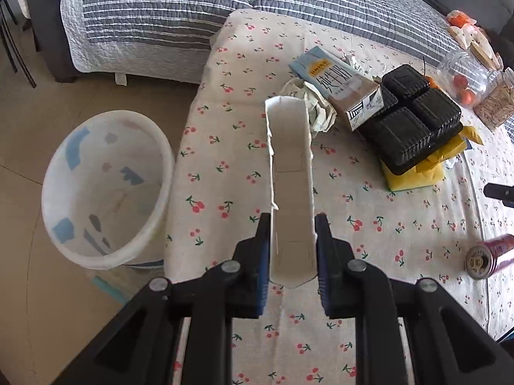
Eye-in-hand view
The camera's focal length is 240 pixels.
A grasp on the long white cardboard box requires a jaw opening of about 0.021 m.
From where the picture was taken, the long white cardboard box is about 0.119 m away.
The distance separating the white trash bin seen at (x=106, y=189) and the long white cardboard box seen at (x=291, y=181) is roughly 0.347 m.
